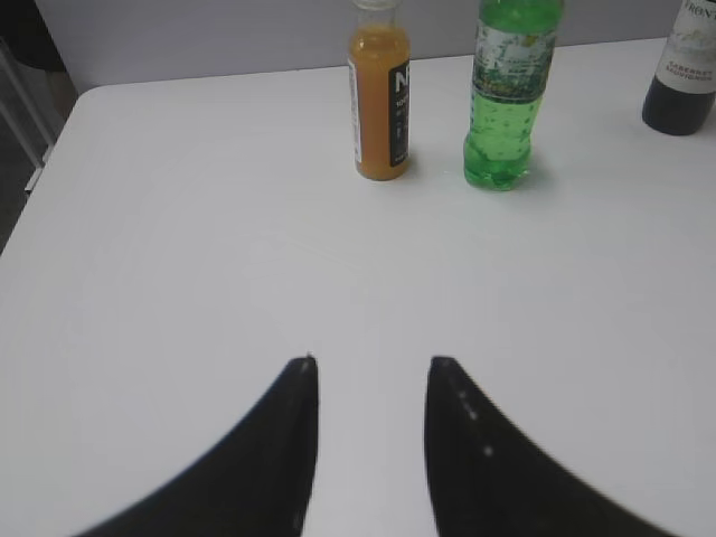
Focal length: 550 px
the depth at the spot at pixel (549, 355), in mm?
372 millimeters
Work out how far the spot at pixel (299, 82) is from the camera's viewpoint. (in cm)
62.0 centimeters
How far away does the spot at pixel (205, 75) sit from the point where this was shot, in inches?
25.0 inches
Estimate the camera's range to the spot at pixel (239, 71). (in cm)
63.4 centimeters
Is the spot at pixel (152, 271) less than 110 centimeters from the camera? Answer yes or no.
yes
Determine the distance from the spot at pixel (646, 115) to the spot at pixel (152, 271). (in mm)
481 millimeters
